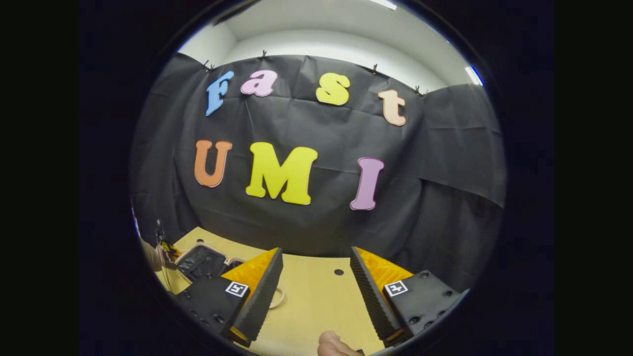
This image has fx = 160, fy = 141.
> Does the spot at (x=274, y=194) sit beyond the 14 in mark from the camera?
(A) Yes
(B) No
A
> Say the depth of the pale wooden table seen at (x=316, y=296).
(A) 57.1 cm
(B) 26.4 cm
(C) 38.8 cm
A
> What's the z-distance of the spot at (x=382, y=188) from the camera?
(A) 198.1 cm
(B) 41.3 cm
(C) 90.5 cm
C
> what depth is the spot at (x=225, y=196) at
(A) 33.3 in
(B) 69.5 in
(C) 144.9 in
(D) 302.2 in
A
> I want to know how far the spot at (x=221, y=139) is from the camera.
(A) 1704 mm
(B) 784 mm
B
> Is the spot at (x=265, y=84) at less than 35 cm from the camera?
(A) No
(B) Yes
A
